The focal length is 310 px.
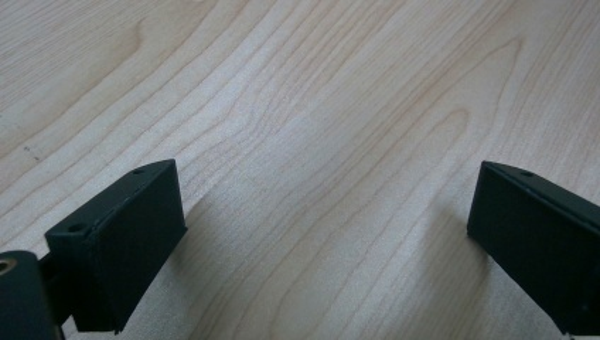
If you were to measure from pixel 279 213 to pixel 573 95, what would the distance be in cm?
12.2

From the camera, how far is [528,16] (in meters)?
0.136

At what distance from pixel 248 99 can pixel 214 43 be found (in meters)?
0.034

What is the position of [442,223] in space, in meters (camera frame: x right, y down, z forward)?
(0.045, 0.017, 0.097)

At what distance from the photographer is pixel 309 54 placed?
12.6 cm

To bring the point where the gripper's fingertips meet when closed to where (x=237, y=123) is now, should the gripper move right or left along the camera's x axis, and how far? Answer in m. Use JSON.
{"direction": "left", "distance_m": 0.033}

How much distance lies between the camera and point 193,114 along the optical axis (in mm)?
115

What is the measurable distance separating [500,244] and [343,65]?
0.275 feet

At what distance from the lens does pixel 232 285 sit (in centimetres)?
9.0

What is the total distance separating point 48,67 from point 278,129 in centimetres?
9.9

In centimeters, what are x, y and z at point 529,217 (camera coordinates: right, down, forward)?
(5.2, 1.1, 6.8)

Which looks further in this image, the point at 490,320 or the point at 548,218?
the point at 490,320

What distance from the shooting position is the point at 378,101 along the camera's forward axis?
0.383 ft

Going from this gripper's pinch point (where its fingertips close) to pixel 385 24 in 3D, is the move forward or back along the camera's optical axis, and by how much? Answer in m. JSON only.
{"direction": "forward", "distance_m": 0.020}

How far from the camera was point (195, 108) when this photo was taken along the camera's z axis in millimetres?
116

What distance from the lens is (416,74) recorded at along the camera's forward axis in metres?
0.122

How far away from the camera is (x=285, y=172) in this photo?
10.5 centimetres

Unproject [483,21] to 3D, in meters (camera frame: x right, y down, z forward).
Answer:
(0.081, -0.065, 0.134)

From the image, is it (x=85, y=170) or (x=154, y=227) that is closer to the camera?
(x=154, y=227)

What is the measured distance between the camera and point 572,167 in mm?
105

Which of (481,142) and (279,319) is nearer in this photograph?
(279,319)

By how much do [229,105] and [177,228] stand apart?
0.052 metres

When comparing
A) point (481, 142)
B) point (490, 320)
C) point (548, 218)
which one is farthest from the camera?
point (481, 142)

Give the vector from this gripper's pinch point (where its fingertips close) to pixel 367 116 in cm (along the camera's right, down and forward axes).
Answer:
(1.5, -2.7, 0.0)

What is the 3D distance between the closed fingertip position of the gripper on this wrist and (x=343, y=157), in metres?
0.014

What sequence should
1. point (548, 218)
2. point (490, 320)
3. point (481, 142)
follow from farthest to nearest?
point (481, 142) > point (490, 320) > point (548, 218)

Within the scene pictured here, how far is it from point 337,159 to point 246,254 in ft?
0.143
